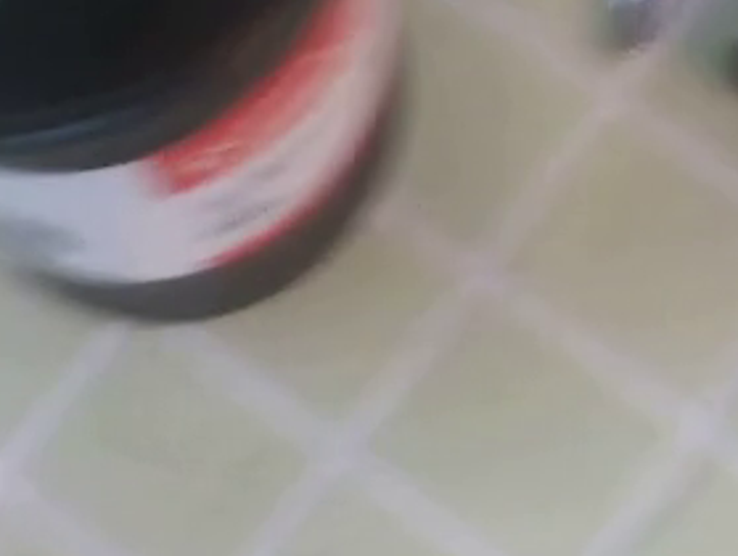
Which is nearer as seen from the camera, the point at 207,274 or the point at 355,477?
the point at 207,274

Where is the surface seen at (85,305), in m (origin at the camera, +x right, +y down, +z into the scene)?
(-0.051, 0.005, 0.287)

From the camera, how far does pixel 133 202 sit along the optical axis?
224 mm

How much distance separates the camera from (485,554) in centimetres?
27.2

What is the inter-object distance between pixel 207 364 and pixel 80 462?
29 mm

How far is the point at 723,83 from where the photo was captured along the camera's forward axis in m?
0.29

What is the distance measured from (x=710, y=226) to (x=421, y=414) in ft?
0.20

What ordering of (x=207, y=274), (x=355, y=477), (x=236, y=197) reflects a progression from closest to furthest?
(x=236, y=197) → (x=207, y=274) → (x=355, y=477)

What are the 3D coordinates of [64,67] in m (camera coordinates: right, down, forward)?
(-0.053, -0.037, 0.282)

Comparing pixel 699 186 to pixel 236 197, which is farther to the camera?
pixel 699 186

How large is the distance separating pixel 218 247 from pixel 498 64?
0.07m

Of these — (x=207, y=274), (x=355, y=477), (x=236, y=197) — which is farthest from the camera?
(x=355, y=477)

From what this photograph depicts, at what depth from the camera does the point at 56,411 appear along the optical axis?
0.940 feet

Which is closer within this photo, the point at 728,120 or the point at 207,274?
the point at 207,274

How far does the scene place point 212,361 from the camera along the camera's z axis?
28.6 cm

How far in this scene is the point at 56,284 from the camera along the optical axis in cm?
27.6

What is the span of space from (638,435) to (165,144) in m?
0.11

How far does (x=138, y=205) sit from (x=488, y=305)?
8.0cm

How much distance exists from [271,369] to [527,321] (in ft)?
0.15

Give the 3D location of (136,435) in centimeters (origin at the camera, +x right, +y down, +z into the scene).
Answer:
(-4.2, 2.8, 28.4)

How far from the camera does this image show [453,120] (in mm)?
294

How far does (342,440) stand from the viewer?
28.0 cm

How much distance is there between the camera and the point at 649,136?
290 mm
